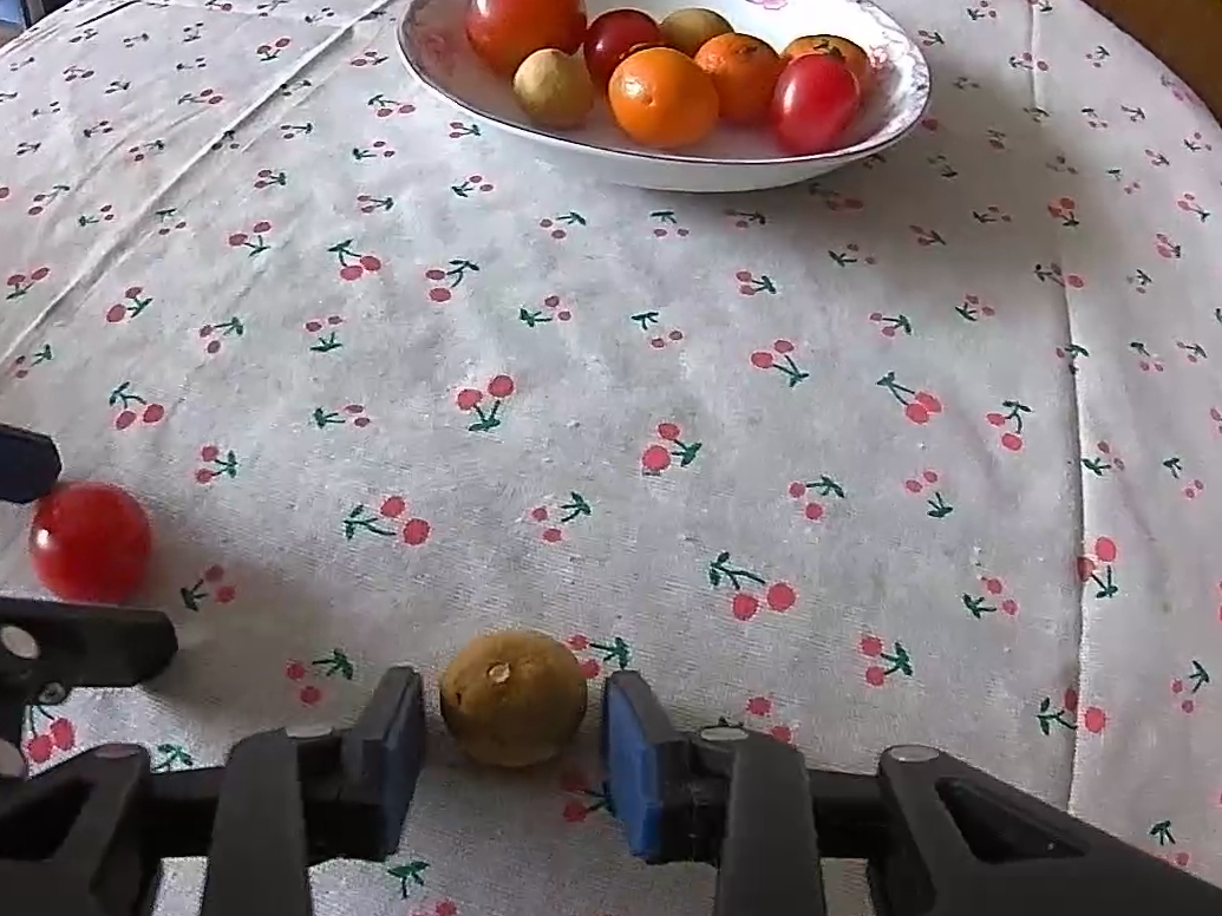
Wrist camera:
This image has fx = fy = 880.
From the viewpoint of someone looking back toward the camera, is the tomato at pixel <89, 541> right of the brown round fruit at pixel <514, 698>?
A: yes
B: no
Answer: A
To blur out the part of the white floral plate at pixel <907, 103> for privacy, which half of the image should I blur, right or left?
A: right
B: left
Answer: A
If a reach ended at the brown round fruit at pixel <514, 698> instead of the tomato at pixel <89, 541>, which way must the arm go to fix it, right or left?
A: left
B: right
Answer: A
